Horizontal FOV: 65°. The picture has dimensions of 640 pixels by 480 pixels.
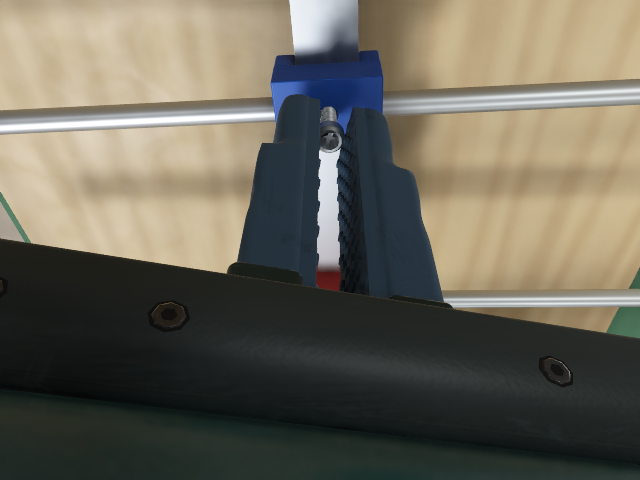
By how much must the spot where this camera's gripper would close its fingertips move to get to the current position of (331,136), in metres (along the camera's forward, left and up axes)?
(-0.002, -0.001, -0.002)

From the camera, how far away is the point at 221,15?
0.20m

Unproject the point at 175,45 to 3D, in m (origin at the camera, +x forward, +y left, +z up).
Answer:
(0.206, 0.059, 0.080)

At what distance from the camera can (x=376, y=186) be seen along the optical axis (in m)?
0.11

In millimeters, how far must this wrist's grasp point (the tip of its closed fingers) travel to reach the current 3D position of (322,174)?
39

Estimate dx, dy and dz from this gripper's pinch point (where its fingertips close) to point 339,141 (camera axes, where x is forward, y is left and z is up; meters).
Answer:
(-0.004, -0.003, -0.004)

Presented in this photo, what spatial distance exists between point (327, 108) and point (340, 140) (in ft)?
0.06

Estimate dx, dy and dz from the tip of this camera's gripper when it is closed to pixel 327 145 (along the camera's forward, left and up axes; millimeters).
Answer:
(-1, 1, -4)

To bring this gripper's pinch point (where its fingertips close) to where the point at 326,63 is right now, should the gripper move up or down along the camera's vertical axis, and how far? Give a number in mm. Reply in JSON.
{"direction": "up", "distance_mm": 24}

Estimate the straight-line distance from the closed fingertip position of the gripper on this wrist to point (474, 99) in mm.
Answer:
47

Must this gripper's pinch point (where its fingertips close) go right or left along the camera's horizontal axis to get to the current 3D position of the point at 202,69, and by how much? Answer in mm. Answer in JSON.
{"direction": "left", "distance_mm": 52}

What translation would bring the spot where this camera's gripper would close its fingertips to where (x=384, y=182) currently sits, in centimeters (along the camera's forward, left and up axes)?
(-3.5, -1.2, -1.9)

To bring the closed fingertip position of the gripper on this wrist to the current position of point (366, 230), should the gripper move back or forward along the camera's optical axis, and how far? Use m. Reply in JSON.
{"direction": "back", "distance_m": 0.047}

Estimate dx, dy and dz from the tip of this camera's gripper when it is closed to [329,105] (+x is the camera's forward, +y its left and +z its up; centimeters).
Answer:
(0.7, 0.0, 1.0)

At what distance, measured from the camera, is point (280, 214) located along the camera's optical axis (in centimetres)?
9.8

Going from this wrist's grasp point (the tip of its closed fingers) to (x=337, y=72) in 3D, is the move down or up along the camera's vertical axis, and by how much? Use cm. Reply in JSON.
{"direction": "up", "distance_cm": 1.9}

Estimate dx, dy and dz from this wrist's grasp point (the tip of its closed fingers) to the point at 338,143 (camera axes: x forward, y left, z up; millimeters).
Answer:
(-3, -3, -4)

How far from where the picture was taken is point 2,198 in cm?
27.5
